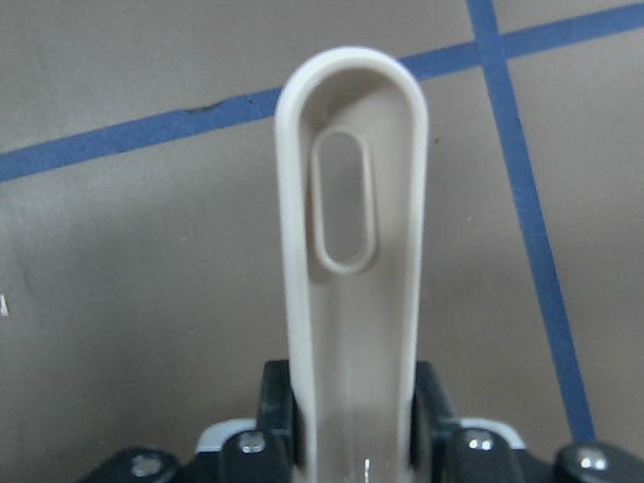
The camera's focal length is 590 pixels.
Measured in 3D, the distance from the point at (172, 195) to the point at (619, 69) is 0.177 meters.
In camera coordinates, the point at (537, 223) has a depth of 0.228 meters.
From the lens, the point at (290, 302) is about 0.135 meters away.
The camera sees the point at (172, 195) at a depth of 0.214 meters.
The camera sees the point at (619, 69) at a depth of 0.229 meters.
Relative to the camera, the point at (73, 329) sits at a depth of 0.212 meters.
In camera coordinates, the point at (589, 269) has a depth of 0.231 meters.
